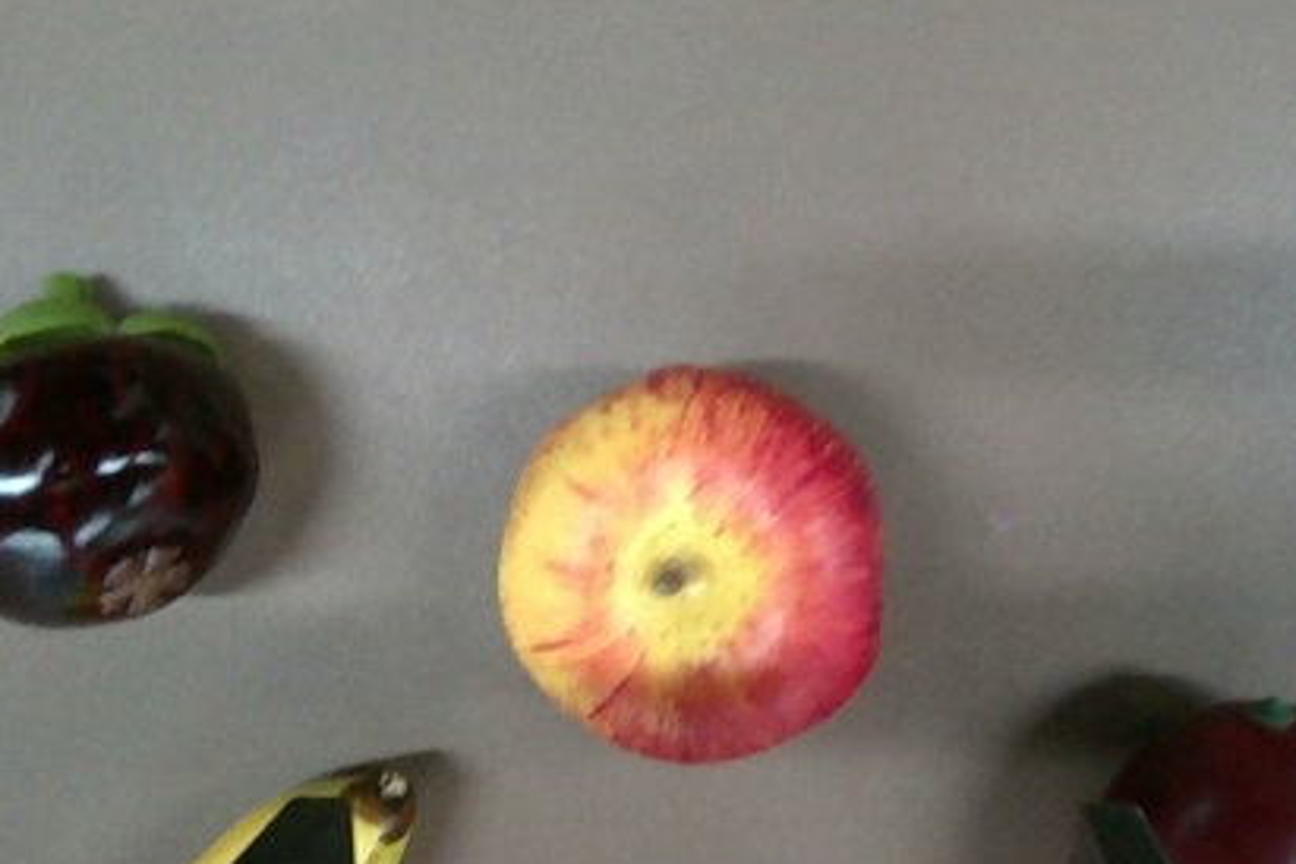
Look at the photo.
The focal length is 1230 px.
Which would be the incorrect pick if the instruction was 'take the one on the left in this view', the apple near (695, 521) or the dark round fruit near (77, 480)?
A. the apple B. the dark round fruit
A
A curtain drawn sideways across the camera's view hides the dark round fruit near (77, 480) sooner than the apple near (695, 521). Was it drawn from the right or left?
A. right B. left
B
